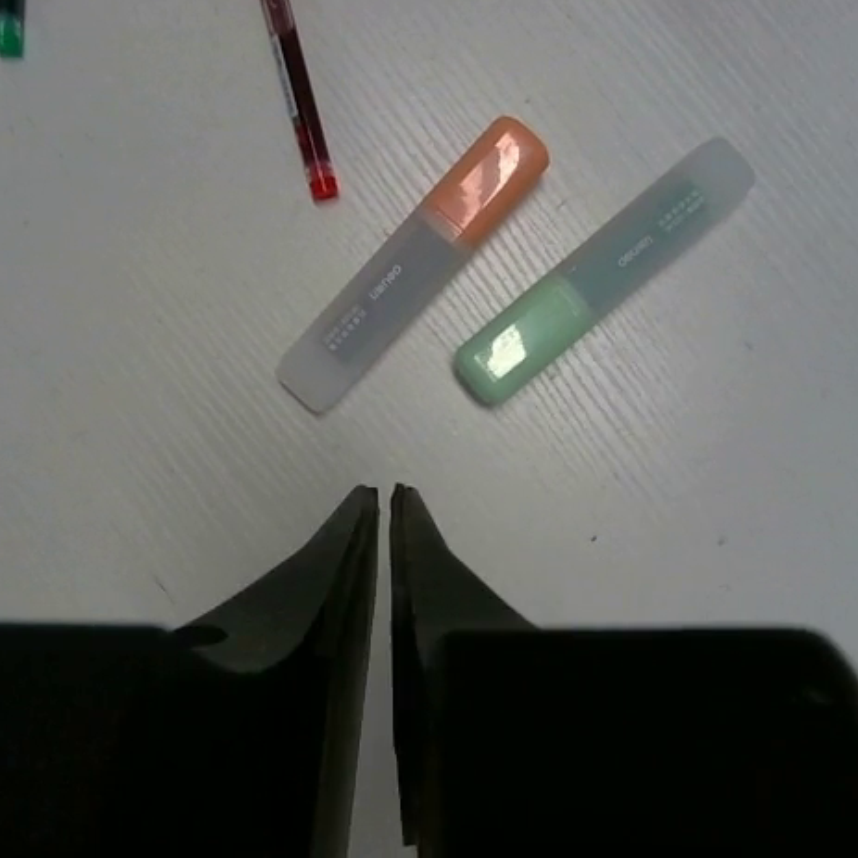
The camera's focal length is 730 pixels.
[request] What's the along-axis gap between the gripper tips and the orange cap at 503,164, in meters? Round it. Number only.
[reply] 0.14
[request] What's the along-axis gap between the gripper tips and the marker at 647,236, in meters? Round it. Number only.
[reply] 0.12
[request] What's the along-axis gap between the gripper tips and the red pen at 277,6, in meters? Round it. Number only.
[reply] 0.19
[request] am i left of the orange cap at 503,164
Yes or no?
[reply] Yes
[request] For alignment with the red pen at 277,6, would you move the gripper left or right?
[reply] left
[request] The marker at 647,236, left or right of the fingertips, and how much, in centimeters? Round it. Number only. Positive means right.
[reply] +8
